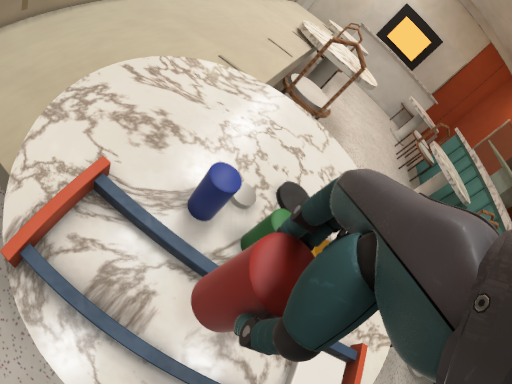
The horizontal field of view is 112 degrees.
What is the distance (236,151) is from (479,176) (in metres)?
3.815

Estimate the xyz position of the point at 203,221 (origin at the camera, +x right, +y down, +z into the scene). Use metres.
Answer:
(-0.092, 0.052, 0.453)

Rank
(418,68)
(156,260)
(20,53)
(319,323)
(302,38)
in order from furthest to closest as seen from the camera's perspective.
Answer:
(418,68) → (302,38) → (20,53) → (156,260) → (319,323)

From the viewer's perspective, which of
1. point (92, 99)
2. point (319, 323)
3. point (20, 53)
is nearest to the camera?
point (319, 323)

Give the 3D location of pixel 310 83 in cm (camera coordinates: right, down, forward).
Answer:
(42.3, -84.3, 189.1)

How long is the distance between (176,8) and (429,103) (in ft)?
17.899

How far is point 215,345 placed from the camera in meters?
0.345

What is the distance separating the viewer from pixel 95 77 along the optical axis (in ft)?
1.560

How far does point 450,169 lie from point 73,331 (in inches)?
136.34

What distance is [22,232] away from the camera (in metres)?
0.242

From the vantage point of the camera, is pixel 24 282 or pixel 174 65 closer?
pixel 24 282

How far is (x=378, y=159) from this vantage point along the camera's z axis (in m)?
3.244

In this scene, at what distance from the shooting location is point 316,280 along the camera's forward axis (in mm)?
81

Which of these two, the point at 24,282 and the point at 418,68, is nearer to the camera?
the point at 24,282

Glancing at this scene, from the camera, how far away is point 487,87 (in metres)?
4.283

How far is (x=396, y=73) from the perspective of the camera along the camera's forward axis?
14.723 ft

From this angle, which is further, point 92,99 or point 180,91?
point 180,91

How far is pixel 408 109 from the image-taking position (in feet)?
15.257

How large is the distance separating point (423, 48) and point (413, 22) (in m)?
0.635

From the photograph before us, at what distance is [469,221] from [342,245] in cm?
4.1

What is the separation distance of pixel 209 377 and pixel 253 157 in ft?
1.540

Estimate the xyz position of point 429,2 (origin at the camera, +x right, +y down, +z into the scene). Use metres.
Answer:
(3.886, -4.244, 3.869)

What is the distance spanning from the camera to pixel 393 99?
4850 millimetres
